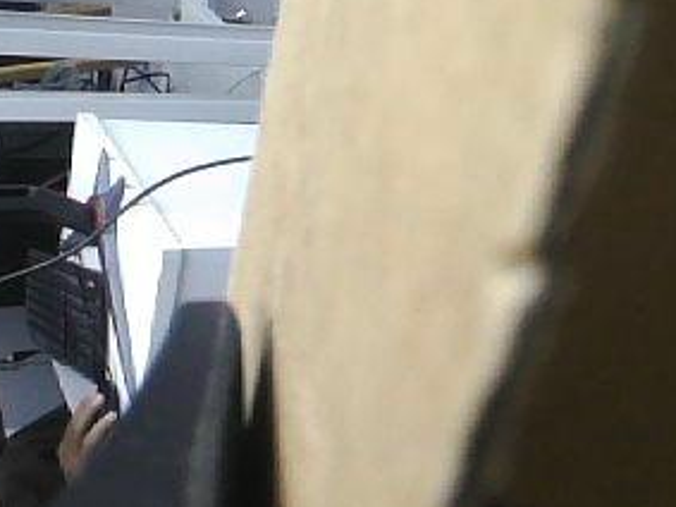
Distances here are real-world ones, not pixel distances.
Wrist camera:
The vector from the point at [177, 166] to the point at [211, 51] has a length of 0.5m.
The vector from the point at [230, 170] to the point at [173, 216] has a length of 0.2m.
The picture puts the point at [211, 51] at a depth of 2.4m.
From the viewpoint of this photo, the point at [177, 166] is 2.0m away.
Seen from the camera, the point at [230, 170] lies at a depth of 2.0m.
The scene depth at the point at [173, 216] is 1.8m.
